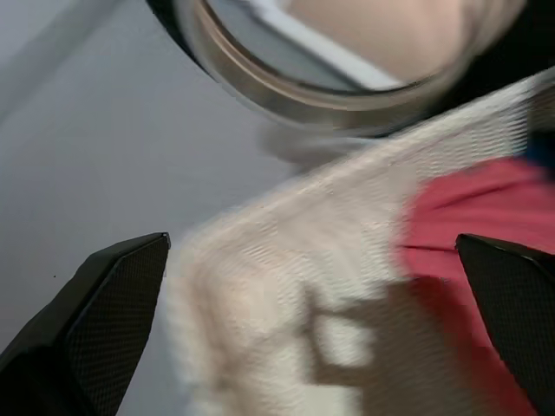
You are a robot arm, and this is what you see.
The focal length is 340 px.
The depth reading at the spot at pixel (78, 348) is 64 mm.
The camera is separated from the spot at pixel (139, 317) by 88 mm.
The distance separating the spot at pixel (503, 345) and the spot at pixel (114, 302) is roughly 97 mm.
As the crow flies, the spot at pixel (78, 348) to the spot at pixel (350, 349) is 233 mm.
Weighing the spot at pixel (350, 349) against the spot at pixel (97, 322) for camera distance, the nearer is the spot at pixel (97, 322).
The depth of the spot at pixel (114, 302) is 77 mm.
